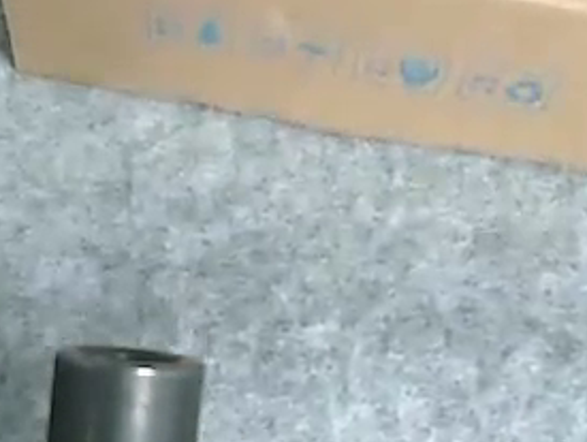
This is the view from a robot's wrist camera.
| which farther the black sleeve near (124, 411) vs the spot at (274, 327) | The spot at (274, 327) |
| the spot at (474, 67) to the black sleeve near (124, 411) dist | 4.7 inches |
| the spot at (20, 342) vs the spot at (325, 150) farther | The spot at (325, 150) |
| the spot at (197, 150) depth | 8.7 inches |
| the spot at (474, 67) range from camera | 8.0 inches |
